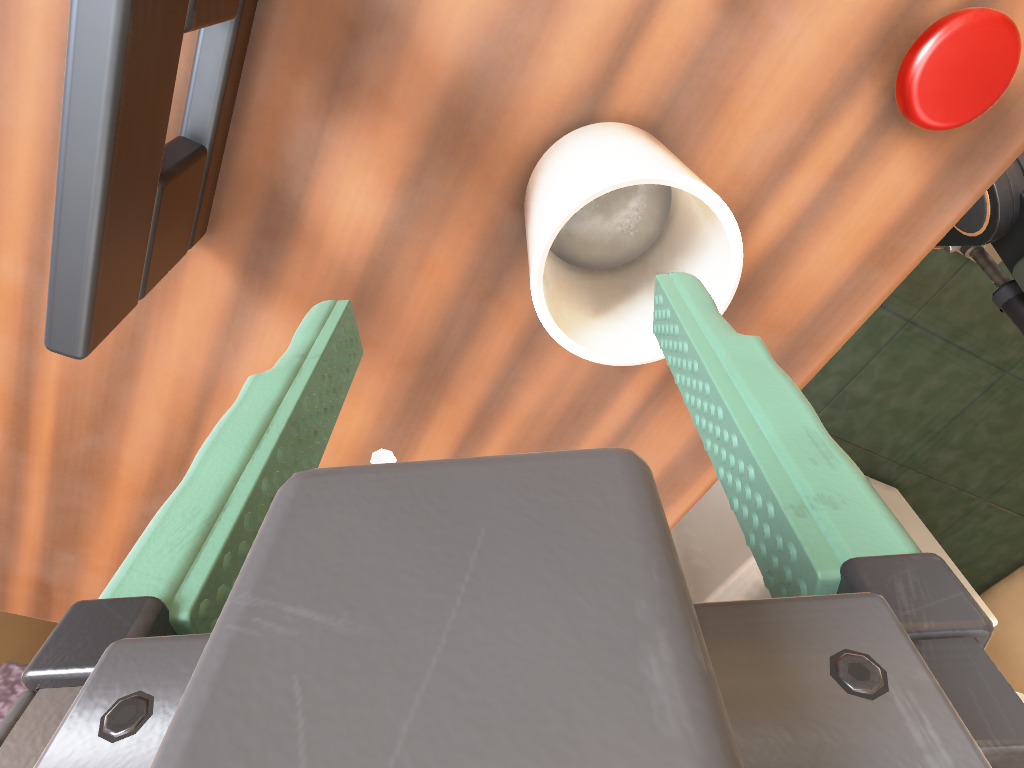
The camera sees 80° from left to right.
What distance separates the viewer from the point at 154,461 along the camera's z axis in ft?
1.112

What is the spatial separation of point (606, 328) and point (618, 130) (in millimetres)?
73

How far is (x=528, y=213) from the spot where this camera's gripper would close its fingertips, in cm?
8.0

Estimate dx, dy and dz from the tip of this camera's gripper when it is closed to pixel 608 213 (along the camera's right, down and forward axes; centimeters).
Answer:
(4.3, -5.4, 9.4)

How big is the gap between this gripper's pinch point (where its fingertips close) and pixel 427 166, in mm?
115

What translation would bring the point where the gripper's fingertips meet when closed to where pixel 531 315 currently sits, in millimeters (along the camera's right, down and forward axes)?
(11, -14, 128)

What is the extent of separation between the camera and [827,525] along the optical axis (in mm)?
83

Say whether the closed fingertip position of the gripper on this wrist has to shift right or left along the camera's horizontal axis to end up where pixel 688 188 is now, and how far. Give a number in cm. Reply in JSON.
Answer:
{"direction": "right", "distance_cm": 5.5}

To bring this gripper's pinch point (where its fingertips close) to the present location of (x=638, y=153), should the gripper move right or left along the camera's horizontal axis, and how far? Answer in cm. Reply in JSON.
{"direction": "right", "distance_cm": 4.3}

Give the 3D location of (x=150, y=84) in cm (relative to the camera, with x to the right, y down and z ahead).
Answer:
(-9.3, -7.7, 15.8)

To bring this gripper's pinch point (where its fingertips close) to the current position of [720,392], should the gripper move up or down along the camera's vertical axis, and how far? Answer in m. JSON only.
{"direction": "down", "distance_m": 0.020}

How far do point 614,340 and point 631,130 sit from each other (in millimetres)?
80

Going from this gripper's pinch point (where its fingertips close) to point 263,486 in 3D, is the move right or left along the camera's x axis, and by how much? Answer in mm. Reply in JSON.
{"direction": "left", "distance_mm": 40}

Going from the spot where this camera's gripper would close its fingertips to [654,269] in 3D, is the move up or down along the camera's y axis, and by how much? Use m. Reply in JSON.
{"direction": "up", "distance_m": 0.029}

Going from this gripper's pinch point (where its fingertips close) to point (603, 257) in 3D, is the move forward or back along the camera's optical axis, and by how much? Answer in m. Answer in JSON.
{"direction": "forward", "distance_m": 0.105}

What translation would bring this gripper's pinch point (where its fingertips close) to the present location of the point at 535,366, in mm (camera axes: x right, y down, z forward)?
(14, 10, 145)

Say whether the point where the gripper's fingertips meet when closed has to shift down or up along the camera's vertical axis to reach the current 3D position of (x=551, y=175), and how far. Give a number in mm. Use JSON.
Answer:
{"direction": "up", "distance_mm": 56}

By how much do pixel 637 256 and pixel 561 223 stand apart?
93mm

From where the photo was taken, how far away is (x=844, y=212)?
0.272 meters

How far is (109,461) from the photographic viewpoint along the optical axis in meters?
0.338
